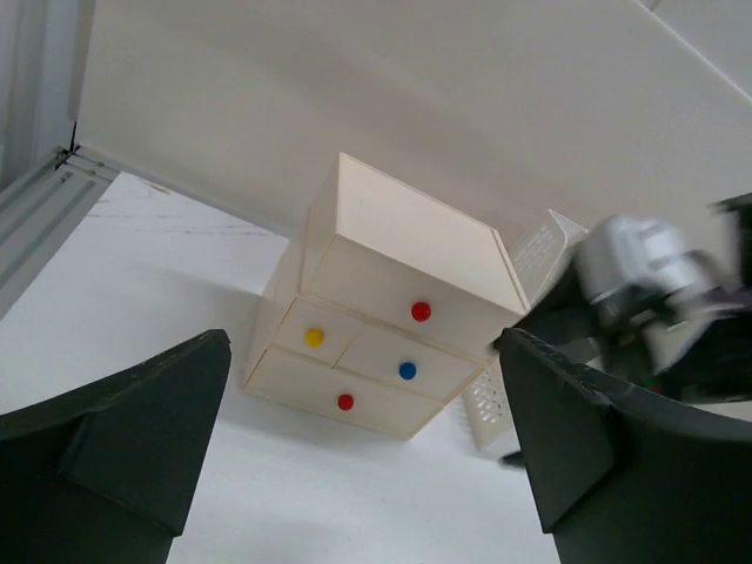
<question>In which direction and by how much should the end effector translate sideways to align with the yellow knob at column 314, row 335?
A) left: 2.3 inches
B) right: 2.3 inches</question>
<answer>A</answer>
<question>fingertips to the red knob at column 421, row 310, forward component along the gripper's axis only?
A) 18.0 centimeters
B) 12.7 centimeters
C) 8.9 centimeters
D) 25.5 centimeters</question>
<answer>A</answer>
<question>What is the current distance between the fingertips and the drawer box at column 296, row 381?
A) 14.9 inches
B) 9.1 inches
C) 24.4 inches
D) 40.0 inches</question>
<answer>A</answer>
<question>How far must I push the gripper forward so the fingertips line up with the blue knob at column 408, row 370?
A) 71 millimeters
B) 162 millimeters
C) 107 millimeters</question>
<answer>B</answer>
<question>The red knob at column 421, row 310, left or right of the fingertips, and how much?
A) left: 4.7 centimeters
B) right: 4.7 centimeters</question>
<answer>B</answer>
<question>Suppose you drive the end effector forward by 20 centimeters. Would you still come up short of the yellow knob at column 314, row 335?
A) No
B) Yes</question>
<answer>A</answer>
